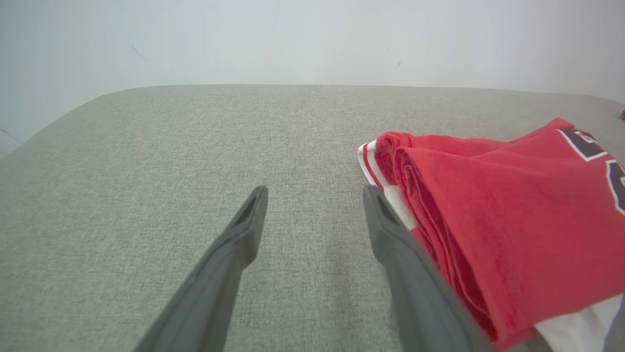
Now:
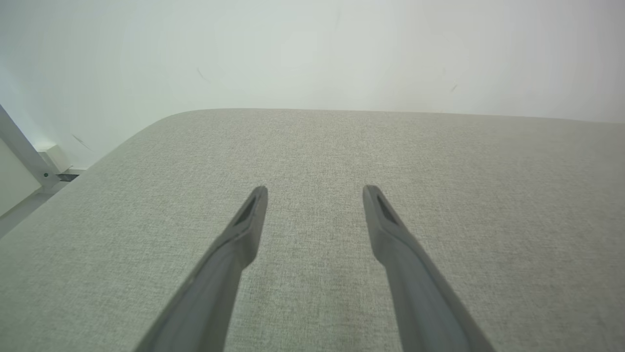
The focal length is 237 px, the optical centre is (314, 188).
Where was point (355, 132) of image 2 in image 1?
[295, 103]
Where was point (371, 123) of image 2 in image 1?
[313, 95]
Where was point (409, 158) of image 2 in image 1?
[343, 124]
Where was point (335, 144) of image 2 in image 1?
[274, 114]
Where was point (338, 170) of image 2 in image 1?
[273, 137]
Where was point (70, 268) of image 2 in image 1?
out of view
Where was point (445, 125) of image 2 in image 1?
[382, 95]
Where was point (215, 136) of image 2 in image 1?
[148, 111]
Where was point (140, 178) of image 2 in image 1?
[63, 155]
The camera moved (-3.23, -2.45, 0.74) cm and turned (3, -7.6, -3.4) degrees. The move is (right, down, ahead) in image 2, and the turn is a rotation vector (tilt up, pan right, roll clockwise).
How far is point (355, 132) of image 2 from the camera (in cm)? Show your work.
Same point in image 1: (295, 103)
Lens distortion: small
Without the rotation = (295, 103) rotated by (-3, 7.6, 3.4) degrees = (331, 117)
Shift in x = 331 − 355 = -24 px
Pixels from centre = 331 − 314 = 17 px
Depth = (focal length × move right − pixels from centre × move ahead) ÷ shift = (237 × (-3.23) − 17 × 0.74) ÷ (-24) = (-765.51 − 12.58) ÷ (-24) = -778.09 ÷ (-24) = 32.4 cm
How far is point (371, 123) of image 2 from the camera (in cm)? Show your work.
Same point in image 1: (313, 95)
Lens distortion: small
Without the rotation = (313, 95) rotated by (-3, 7.6, 3.4) degrees = (349, 109)
Shift in x = 349 − 371 = -22 px
Pixels from centre = 349 − 314 = 35 px
Depth = (focal length × move right − pixels from centre × move ahead) ÷ shift = (237 × (-3.23) − 35 × 0.74) ÷ (-22) = (-765.51 − 25.9) ÷ (-22) = -791.41 ÷ (-22) = 36.0 cm
